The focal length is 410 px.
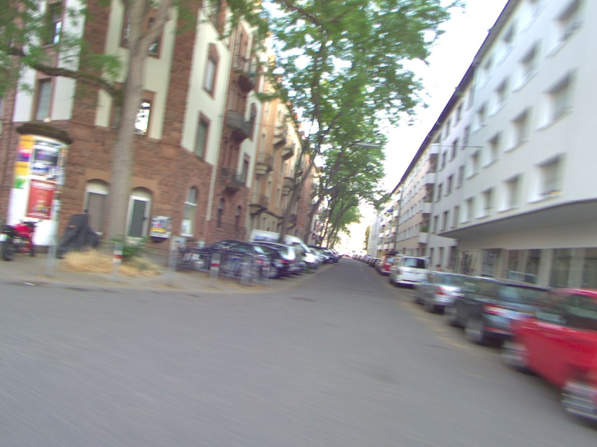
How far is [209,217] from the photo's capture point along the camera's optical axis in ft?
85.2

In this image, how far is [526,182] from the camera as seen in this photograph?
55.8 ft

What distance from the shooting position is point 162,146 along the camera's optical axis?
20685 millimetres

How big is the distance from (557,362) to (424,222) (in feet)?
128

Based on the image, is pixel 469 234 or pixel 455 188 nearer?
pixel 469 234

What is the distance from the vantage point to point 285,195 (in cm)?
5031

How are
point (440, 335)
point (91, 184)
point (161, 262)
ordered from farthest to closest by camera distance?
point (91, 184), point (161, 262), point (440, 335)

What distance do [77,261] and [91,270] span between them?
579mm

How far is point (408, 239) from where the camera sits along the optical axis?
5395cm

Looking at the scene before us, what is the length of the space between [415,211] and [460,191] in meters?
24.6

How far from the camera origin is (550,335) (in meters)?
5.88

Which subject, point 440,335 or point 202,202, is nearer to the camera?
point 440,335

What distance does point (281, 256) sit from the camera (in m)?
19.5

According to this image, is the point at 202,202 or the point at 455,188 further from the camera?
the point at 455,188

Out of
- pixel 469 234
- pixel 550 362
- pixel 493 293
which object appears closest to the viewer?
pixel 550 362

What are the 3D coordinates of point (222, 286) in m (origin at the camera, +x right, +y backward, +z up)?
(-2.53, -13.49, -2.01)

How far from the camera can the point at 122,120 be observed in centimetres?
1270

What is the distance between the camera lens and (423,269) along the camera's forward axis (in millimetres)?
24679

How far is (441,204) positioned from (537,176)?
19.3 metres

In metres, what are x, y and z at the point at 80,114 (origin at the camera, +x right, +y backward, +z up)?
(-10.00, -19.00, 4.81)

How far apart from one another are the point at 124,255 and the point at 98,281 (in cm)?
210

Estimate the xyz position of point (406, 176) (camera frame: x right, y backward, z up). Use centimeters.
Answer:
(1766, -6919, 740)

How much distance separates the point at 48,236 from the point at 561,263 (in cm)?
1743
